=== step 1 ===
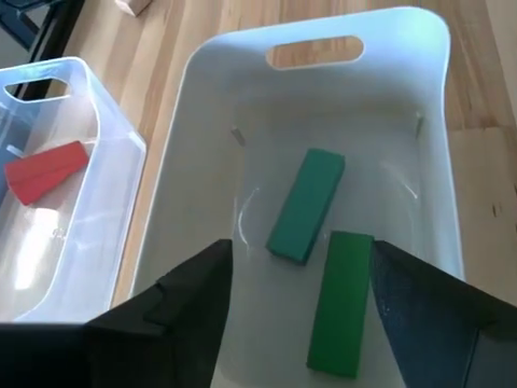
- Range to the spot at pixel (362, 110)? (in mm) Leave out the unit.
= 239
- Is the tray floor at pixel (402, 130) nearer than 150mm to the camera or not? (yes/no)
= No.
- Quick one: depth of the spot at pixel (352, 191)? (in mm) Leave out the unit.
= 223
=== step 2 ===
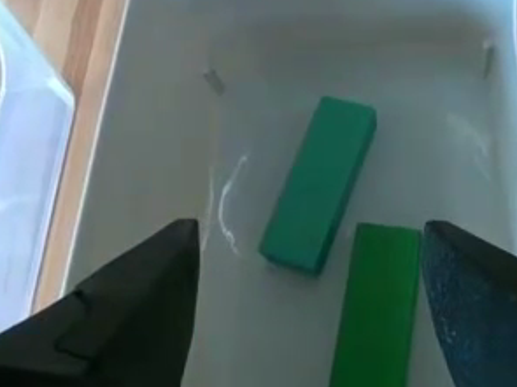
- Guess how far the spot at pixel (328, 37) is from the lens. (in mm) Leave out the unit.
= 262
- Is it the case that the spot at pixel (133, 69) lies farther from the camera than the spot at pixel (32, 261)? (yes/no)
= No.
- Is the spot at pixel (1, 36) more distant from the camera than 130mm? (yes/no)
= Yes.
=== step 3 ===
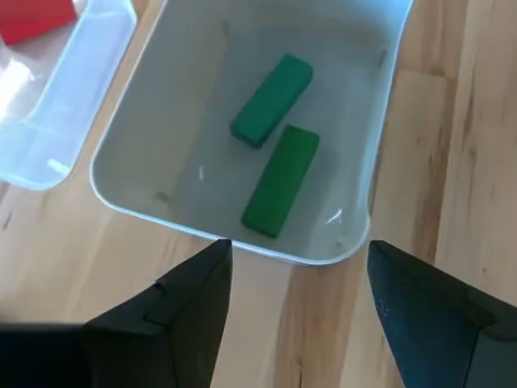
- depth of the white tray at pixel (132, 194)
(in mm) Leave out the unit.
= 206
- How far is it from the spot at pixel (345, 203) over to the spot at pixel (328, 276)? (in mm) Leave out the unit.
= 50
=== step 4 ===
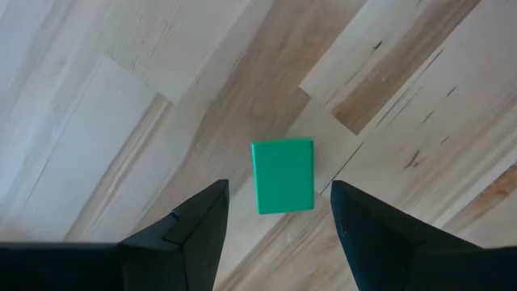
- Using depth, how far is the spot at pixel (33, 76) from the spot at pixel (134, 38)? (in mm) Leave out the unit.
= 57
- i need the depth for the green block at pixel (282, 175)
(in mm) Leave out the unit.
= 131
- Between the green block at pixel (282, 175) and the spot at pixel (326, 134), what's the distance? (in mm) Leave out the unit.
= 38
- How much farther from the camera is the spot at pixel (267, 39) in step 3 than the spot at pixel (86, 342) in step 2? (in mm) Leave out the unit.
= 219
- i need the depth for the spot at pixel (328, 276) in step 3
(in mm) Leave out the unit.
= 224
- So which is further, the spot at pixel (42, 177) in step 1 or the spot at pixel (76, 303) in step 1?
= spot at pixel (42, 177) in step 1
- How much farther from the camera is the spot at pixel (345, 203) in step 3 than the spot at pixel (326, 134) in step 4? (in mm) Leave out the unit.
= 88
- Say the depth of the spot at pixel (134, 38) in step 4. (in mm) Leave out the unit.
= 128
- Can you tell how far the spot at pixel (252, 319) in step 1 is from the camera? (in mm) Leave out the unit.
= 209
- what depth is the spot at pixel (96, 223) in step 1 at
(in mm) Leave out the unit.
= 235
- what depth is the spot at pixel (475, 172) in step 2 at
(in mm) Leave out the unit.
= 227
